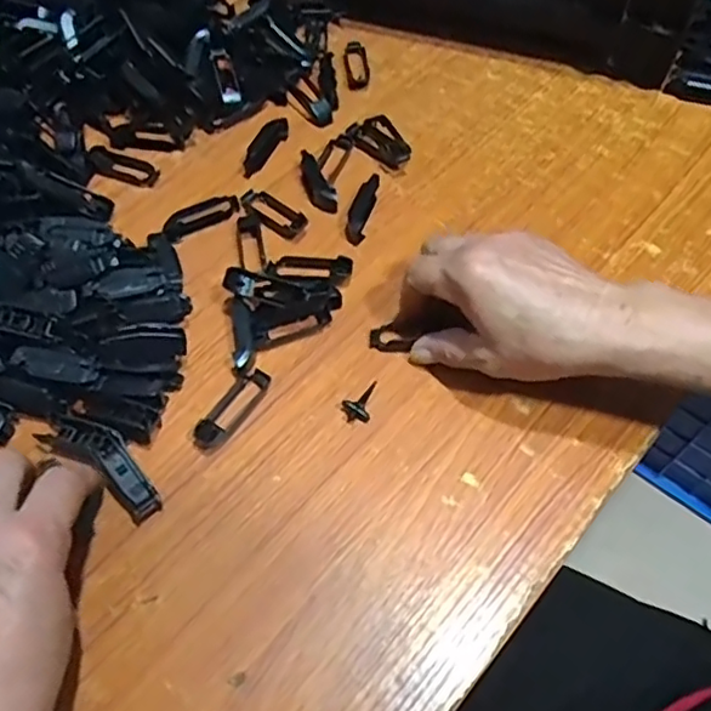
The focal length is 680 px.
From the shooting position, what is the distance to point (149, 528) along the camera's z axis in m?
0.371

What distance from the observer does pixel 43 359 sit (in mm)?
385

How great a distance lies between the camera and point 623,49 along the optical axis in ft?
1.731

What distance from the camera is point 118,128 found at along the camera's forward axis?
0.525 m

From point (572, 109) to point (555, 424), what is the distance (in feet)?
0.899

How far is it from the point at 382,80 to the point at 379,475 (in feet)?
1.112

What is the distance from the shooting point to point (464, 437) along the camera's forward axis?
393mm

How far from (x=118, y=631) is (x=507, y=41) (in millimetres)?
521

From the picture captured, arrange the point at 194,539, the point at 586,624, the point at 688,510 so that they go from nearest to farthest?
the point at 194,539
the point at 586,624
the point at 688,510

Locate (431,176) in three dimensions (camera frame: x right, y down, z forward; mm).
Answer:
(56, -133, 504)

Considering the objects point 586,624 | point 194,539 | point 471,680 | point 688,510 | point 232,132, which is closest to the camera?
point 471,680

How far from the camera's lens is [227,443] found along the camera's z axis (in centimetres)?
39.5

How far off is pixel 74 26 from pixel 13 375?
0.288 metres

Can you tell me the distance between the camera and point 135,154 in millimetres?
513

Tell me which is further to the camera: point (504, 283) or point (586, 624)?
point (586, 624)

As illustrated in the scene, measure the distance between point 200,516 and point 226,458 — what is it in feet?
0.116

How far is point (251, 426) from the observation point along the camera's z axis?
0.400 m

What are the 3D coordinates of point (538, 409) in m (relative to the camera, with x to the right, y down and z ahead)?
(0.108, 0.032, 0.401)

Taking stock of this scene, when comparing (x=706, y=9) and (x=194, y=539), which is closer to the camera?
(x=194, y=539)

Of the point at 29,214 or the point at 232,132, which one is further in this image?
the point at 232,132

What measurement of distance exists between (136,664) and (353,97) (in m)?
0.430

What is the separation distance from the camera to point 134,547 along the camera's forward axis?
14.43 inches

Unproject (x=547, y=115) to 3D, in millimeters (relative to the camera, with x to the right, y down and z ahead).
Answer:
(150, -187, 530)
